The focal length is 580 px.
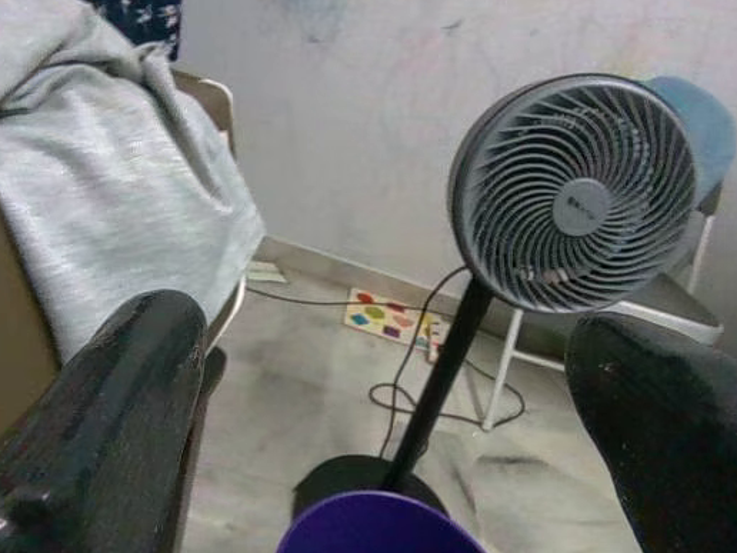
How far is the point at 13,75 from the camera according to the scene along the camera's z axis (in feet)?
0.81

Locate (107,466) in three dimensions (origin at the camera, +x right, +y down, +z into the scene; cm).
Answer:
(-2.8, 2.0, 6.0)

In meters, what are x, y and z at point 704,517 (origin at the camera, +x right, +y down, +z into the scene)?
(0.039, 0.028, 0.068)

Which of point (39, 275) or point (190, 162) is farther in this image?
point (190, 162)

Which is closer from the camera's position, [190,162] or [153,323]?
[153,323]

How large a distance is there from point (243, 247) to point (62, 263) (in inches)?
5.96

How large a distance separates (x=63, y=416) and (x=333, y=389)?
1.21 m

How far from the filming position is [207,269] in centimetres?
31.9

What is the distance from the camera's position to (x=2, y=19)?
25.3 cm

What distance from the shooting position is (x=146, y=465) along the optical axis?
0.239 ft

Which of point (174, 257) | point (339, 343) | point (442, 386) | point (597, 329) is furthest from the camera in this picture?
point (339, 343)

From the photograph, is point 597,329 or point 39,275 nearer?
point 597,329

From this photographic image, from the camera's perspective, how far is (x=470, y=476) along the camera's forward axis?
3.795 feet

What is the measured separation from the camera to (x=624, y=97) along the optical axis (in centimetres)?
58.9

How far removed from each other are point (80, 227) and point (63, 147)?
0.118 feet

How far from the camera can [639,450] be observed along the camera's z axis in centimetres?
8.0

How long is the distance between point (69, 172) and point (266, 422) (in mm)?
909

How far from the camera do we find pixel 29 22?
26.4 centimetres

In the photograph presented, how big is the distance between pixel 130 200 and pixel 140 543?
224 millimetres

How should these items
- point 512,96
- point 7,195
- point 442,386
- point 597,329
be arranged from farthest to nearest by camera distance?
point 442,386 → point 512,96 → point 7,195 → point 597,329

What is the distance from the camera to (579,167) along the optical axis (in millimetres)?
605

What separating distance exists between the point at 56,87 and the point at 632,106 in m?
0.53

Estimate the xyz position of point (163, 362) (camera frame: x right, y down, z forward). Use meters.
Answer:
(-0.027, 0.012, 0.077)
